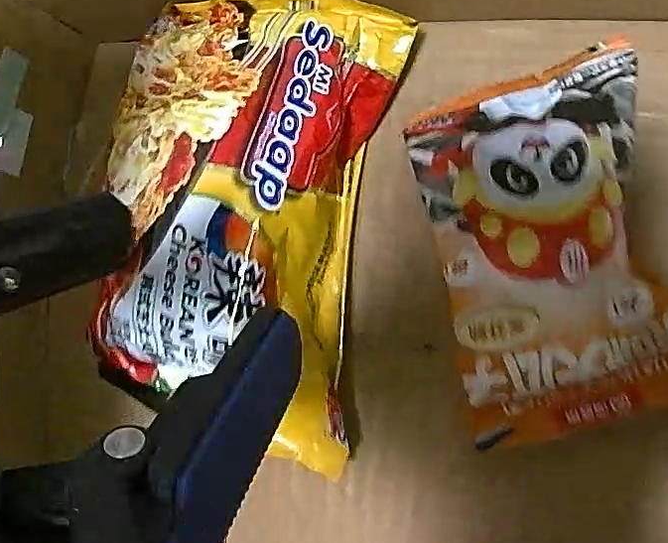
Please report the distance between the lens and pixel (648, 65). 16.0 centimeters
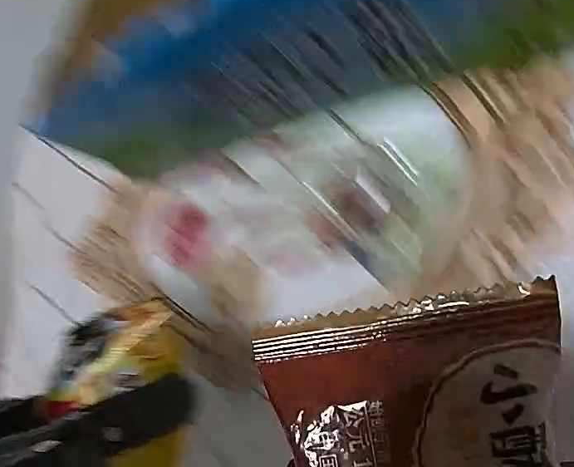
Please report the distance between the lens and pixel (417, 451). 8.3 centimeters
